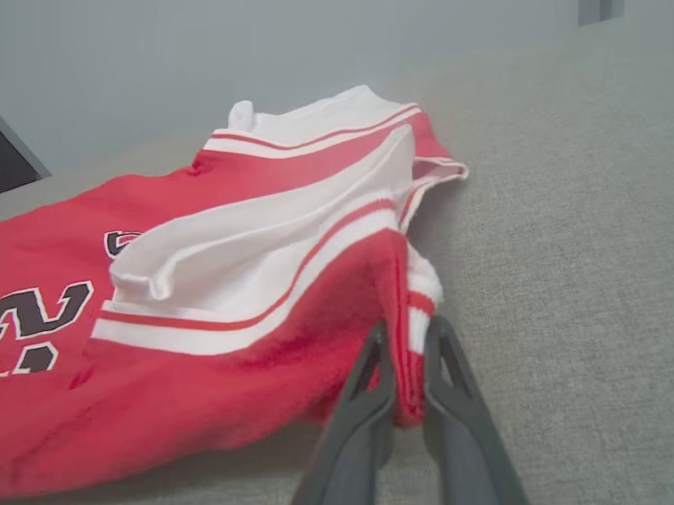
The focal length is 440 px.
> quick q: the spot at (x=501, y=96) farther from cam than the spot at (x=433, y=172)?
yes
> I'd like the distance from the camera to the spot at (x=378, y=52). Give it in cm. Leave out the unit.
68.9
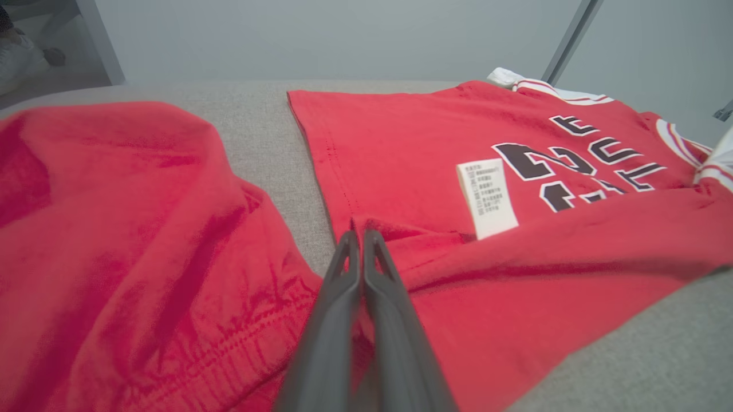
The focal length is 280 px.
> quick q: the spot at (x=152, y=286) farther from cam than the spot at (x=235, y=167)?
no
> I'd like the distance from the camera to the spot at (x=471, y=274). Give it in cm. Leave out the unit.
13.6
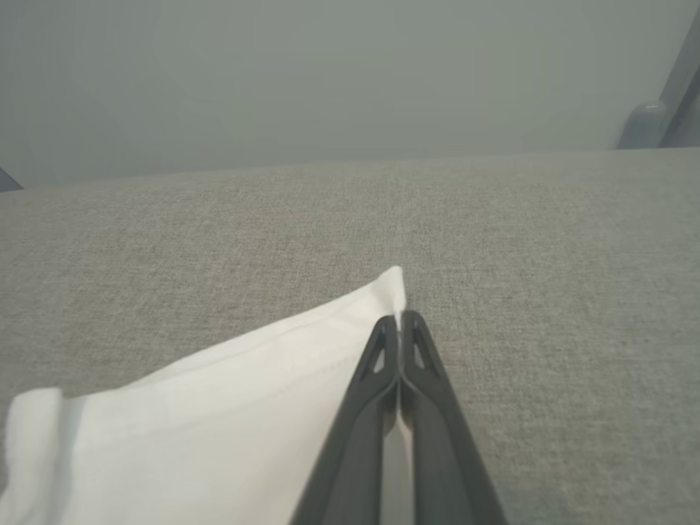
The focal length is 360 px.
> quick q: the spot at (x=656, y=25) farther from cam than the spot at (x=245, y=79)?
no
> I'd like the distance from the camera to the spot at (x=146, y=68). Give it in cm. Leave out the unit.
45.8
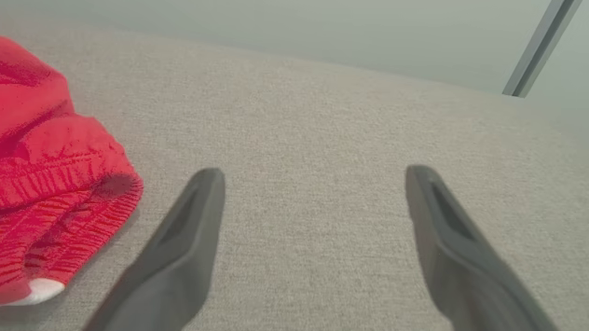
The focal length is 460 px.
> quick q: the spot at (x=60, y=150) farther from cam than the spot at (x=556, y=31)?
no
> I'd like the distance from the camera to the spot at (x=423, y=324). Give it in cm. Leave out the unit.
23.4
